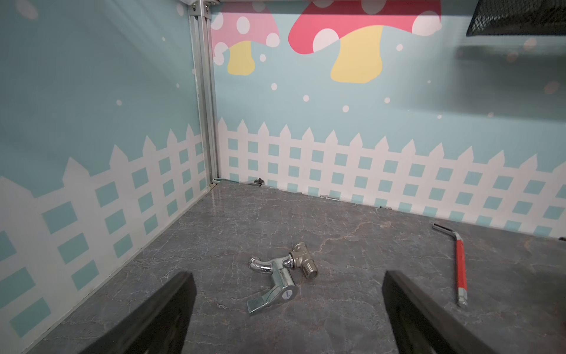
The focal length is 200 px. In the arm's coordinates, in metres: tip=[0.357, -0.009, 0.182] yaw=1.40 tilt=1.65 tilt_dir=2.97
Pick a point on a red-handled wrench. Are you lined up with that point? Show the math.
Red-handled wrench: pixel (460, 258)
Where the gripper would land if it went straight down: below the image
Offset right in the image ≈ 0.304 m
Offset up in the image ≈ 0.185 m
Image right, in the arm's axes = (cos(yaw), sin(yaw)) = (cos(1.40), sin(1.40)) = (0.170, 0.985)
Image up, in the arm's axes = (-sin(yaw), cos(yaw)) = (-0.985, 0.170)
Move = offset right × image right + offset up × image up = 0.304 × (0.170, 0.985) + 0.185 × (-0.985, 0.170) = (-0.131, 0.331) m
New position = tip + move = (0.357, -0.009) + (-0.131, 0.331) = (0.226, 0.322) m
Length of the move = √((-0.131)² + 0.331²) = 0.356 m
Lined up (within 0.02 m)? 0.356 ≥ 0.02, so no
